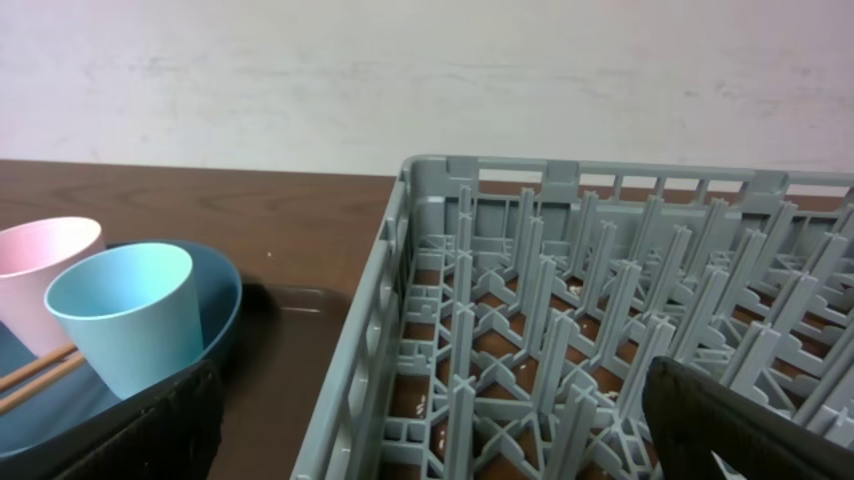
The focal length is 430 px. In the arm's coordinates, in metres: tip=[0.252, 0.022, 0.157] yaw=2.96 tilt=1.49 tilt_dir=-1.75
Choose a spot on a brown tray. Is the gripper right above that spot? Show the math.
Brown tray: at (291, 318)
Where the gripper would land: below the image
Gap right in the image ≈ -0.113 m
Gap up in the image ≈ 0.215 m
Image right, in the arm's axes = (cos(yaw), sin(yaw)) = (cos(2.96), sin(2.96)) = (-0.984, 0.181)
Image up, in the arm's axes = (-sin(yaw), cos(yaw)) = (-0.181, -0.984)
Move = gap right * image right + gap up * image up = -0.113 * (-0.984, 0.181) + 0.215 * (-0.181, -0.984) = (0.072, -0.232) m
Goal = tip + move = (0.252, 0.022) + (0.072, -0.232) = (0.324, -0.210) m
Length of the move = sqrt(0.072^2 + (-0.232)^2) = 0.243 m
Lined up (within 0.02 m)? 0.243 >= 0.02, so no
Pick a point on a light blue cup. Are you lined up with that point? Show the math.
Light blue cup: at (120, 300)
Where the gripper would land: below the image
Gap right in the image ≈ -0.200 m
Gap up in the image ≈ 0.158 m
Image right, in the arm's axes = (cos(yaw), sin(yaw)) = (cos(2.96), sin(2.96)) = (-0.984, 0.181)
Image up, in the arm's axes = (-sin(yaw), cos(yaw)) = (-0.181, -0.984)
Move = gap right * image right + gap up * image up = -0.200 * (-0.984, 0.181) + 0.158 * (-0.181, -0.984) = (0.168, -0.192) m
Goal = tip + move = (0.252, 0.022) + (0.168, -0.192) = (0.420, -0.170) m
Length of the move = sqrt(0.168^2 + (-0.192)^2) = 0.255 m
Lined up (within 0.02 m)? 0.255 >= 0.02, so no
